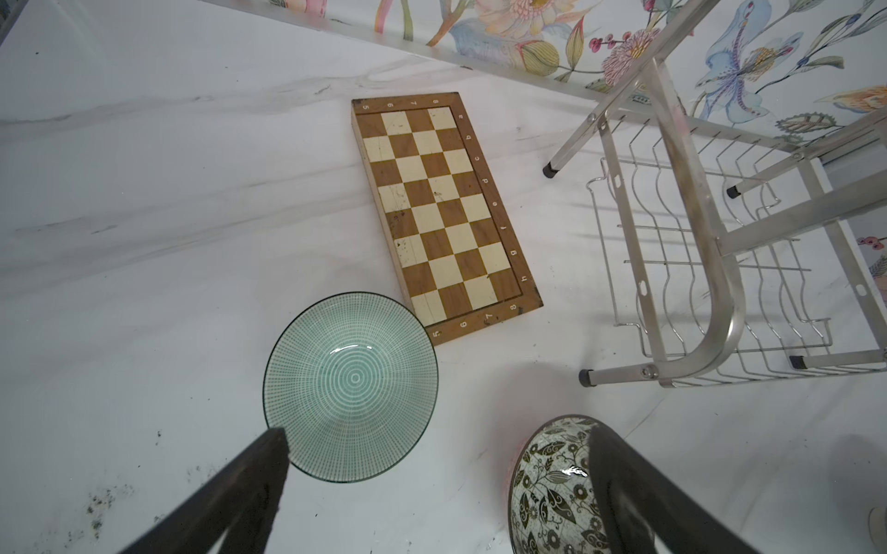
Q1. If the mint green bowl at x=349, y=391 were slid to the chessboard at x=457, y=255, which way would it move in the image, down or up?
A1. up

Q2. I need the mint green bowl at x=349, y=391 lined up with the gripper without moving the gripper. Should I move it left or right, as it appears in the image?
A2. right

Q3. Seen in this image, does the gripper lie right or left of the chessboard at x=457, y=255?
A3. left

